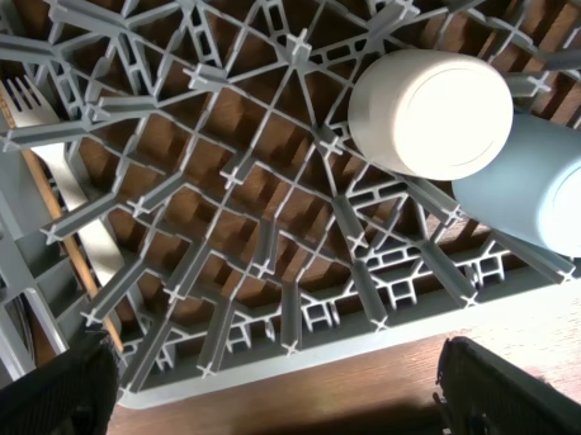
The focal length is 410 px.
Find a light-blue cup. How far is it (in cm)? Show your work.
Pixel: (560, 193)
Edge pixels: (533, 244), (575, 131)
Size in the image = √((575 − 533)² + (244 − 131)²) = 121 px
Real size ≈ 6.2 cm
Depth = focal length × real size / size in the image = 410 × 6.2 / 121 = 21.0 cm
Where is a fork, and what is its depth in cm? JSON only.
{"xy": [31, 109], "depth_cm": 28.1}
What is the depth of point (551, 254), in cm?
23.9
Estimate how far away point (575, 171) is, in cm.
19.4
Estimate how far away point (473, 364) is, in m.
0.080
